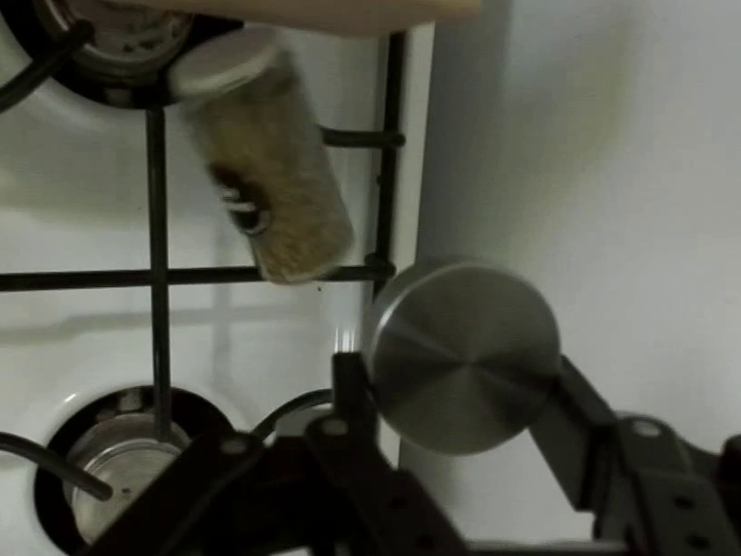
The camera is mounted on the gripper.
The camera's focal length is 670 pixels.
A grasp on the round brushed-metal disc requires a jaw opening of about 4.4cm.
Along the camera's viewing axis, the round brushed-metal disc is 15.1cm out.
